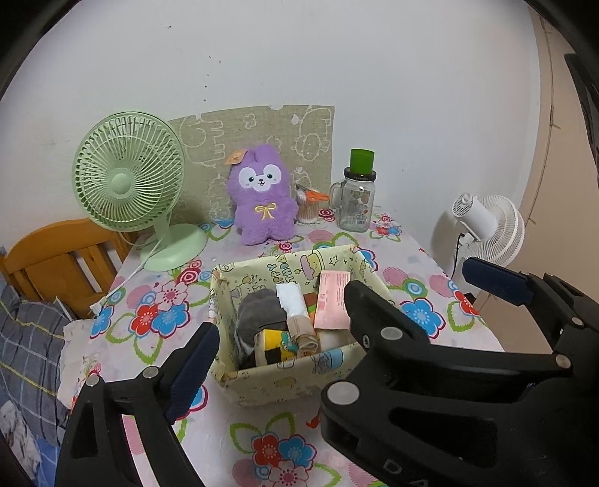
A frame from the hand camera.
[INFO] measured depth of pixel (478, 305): 112.8 centimeters.
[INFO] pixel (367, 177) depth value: 44.9 centimeters.
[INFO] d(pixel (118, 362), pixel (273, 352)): 26.6 centimeters.
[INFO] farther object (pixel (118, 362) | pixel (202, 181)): Pixel (202, 181).
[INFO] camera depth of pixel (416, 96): 46.2 centimeters.
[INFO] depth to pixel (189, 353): 8.3 centimeters.
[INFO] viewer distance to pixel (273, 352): 21.9 centimeters.
